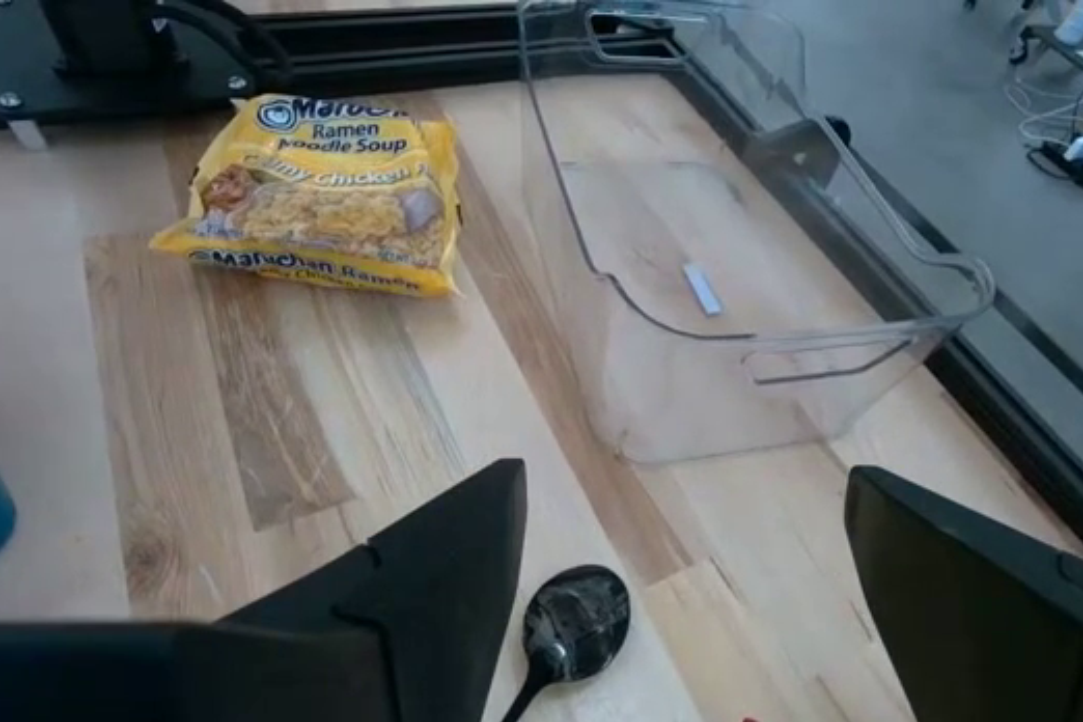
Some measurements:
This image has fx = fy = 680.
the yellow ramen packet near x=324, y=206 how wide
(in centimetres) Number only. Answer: 13.0
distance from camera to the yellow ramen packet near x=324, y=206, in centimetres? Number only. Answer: 32.3
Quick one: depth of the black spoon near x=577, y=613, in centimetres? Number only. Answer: 26.4
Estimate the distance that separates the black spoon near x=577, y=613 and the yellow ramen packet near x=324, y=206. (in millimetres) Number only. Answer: 224
